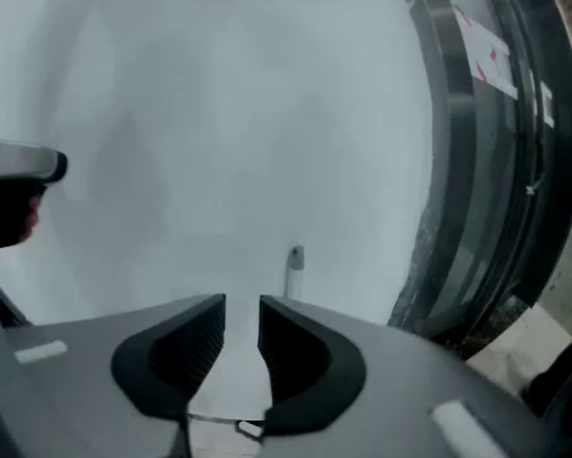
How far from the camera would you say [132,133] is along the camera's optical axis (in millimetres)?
169

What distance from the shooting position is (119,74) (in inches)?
5.21

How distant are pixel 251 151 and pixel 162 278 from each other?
0.804 ft

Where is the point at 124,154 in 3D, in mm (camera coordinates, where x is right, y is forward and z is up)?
(-220, 178, 99)

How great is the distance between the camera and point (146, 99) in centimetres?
15.6

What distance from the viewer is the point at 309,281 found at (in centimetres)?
28.1

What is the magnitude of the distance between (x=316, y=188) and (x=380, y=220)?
10.8 cm

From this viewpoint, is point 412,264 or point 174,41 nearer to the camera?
point 174,41

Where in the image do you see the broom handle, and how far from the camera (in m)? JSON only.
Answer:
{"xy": [294, 260], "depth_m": 0.266}

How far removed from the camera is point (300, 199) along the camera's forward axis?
235 millimetres

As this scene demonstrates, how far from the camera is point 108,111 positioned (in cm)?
14.9

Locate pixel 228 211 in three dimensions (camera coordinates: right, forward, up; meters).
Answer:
(-0.074, 0.229, 0.021)

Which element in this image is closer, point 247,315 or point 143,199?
point 143,199

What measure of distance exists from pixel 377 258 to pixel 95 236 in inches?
18.42

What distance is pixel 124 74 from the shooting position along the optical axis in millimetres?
134

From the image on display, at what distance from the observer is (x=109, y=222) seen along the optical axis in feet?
0.687

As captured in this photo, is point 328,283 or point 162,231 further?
point 328,283

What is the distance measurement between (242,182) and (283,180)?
52 mm
